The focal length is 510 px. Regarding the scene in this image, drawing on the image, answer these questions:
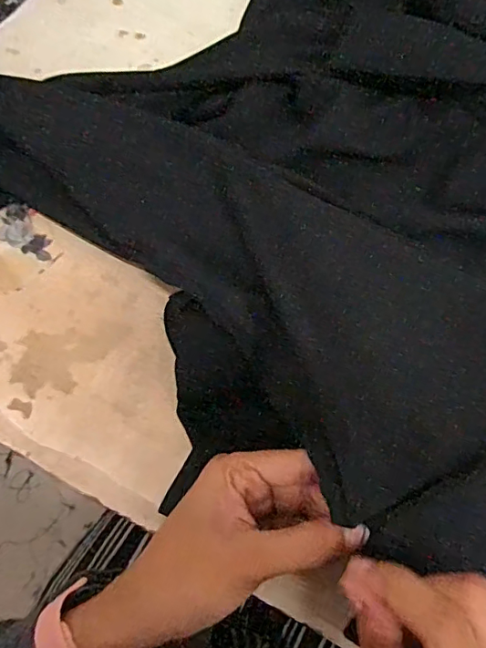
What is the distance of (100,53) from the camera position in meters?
0.522

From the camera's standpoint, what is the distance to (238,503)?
0.865 ft

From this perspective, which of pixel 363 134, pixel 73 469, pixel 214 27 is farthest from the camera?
pixel 214 27

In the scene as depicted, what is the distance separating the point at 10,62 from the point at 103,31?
0.096 metres

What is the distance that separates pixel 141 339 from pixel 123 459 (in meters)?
0.092

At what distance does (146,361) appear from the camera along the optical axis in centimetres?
40.2

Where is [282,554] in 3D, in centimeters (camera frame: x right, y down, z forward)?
(2.0, 11.1, 24.6)

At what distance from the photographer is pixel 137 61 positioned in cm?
52.0

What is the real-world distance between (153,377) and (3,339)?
119mm

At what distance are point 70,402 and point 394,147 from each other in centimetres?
32.1

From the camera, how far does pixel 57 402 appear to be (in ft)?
1.272

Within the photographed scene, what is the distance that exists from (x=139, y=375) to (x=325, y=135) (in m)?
0.241

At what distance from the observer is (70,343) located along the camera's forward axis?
1.331ft

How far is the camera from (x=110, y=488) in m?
0.364

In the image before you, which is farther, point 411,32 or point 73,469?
point 411,32

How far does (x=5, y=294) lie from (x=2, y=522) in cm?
83.5

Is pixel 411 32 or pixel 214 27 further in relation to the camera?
pixel 214 27

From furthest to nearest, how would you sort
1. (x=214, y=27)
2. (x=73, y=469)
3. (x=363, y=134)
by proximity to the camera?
1. (x=214, y=27)
2. (x=363, y=134)
3. (x=73, y=469)

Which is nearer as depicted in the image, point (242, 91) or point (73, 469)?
point (73, 469)

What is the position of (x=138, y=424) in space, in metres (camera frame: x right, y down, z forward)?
(-0.074, 0.073, 0.382)

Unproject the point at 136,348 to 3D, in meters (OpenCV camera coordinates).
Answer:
(-0.081, 0.019, 0.406)

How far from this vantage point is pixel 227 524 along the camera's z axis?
25.8cm

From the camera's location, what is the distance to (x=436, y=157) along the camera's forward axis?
1.330ft
